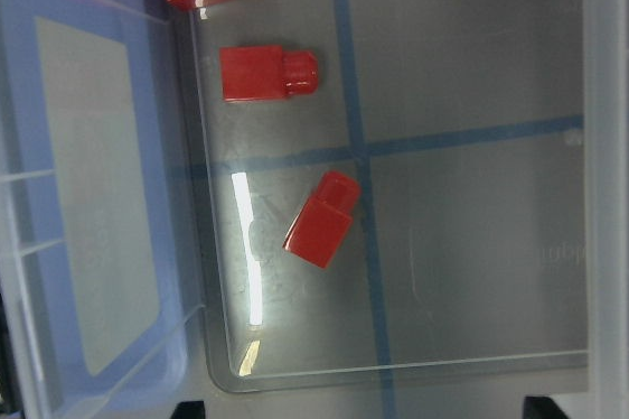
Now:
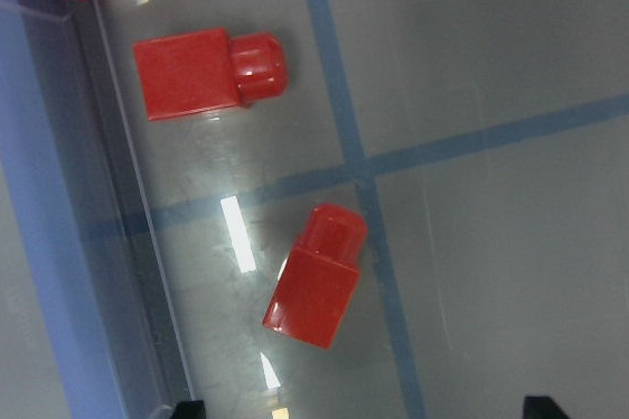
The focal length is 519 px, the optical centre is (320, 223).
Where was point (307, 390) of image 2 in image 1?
[305, 304]
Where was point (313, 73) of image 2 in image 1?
[335, 80]
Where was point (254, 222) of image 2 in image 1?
[282, 179]
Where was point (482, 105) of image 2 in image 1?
[450, 115]
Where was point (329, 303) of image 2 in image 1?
[329, 237]
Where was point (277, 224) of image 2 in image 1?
[297, 183]
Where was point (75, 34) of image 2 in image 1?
[173, 34]
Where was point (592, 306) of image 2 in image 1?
[512, 265]
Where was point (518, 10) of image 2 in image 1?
[481, 52]
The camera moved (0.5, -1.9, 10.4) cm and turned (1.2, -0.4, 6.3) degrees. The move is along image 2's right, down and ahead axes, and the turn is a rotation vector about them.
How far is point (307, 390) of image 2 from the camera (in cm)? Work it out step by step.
In image 1: (305, 304)
Lens distortion: small
Without the rotation = (305, 304) rotated by (-1.2, 0.4, -6.3) degrees = (318, 316)
Shift in y = 316 - 390 = -74 px
Pixels from centre = 316 - 223 = 93 px
Depth = (focal length · move down - pixels from centre · move ahead) / shift = (519 · (-1.9) - 93 · 10.4) / (-74) = (-986.1 - 967.2) / (-74) = -1953.3 / (-74) = 26.4 cm
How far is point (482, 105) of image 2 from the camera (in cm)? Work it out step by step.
In image 1: (450, 115)
Lens distortion: small
Without the rotation = (450, 115) rotated by (-1.2, 0.4, -6.3) degrees = (441, 112)
Shift in x = 441 - 482 = -41 px
Pixels from centre = 441 - 320 = 121 px
Depth = (focal length · move right - pixels from centre · move ahead) / shift = (519 · 0.5 - 121 · 10.4) / (-41) = (259.5 - 1258.4) / (-41) = -998.9 / (-41) = 24.4 cm
